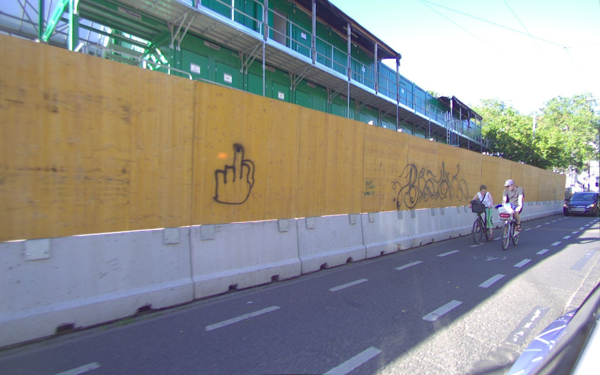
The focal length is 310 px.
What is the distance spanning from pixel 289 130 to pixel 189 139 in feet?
5.98

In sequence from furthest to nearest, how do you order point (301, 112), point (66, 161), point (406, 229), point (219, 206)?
point (406, 229), point (301, 112), point (219, 206), point (66, 161)

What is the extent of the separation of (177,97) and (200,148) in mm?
737

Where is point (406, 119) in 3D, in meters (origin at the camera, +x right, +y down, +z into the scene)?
(6.93, -3.90, 19.47)

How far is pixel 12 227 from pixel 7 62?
1.61 meters

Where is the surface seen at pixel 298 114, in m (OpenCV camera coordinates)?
(0.06, -1.22, 5.68)

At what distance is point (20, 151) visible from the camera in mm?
3226

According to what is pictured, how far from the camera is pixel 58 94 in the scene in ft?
11.2

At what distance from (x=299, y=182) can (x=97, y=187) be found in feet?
10.5

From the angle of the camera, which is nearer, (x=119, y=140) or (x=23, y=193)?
(x=23, y=193)

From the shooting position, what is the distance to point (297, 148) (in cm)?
572

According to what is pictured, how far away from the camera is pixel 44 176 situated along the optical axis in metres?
3.36

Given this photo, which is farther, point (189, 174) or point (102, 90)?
point (189, 174)

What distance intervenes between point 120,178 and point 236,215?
1736 millimetres

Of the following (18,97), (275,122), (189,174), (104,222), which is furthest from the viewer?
(275,122)

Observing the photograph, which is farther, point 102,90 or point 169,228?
point 169,228

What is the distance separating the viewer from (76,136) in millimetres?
3539

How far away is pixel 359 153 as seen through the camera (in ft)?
22.8

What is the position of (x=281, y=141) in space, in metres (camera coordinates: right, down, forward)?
(-0.26, -0.71, 5.45)

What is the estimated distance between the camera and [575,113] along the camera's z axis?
195ft

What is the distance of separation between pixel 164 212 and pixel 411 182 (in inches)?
257

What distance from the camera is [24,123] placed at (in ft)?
10.7

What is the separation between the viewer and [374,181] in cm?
737
